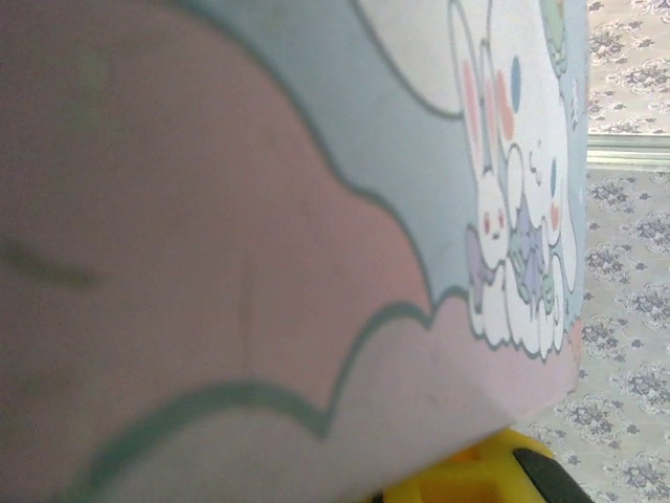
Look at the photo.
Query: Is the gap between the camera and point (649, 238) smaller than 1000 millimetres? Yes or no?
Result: yes
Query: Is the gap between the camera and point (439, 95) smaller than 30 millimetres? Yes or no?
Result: no
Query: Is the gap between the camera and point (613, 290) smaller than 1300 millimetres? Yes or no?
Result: yes
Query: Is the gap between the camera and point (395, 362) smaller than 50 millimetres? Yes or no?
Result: no
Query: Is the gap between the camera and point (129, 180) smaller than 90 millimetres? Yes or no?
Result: yes
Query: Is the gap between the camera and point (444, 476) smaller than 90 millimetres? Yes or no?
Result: yes
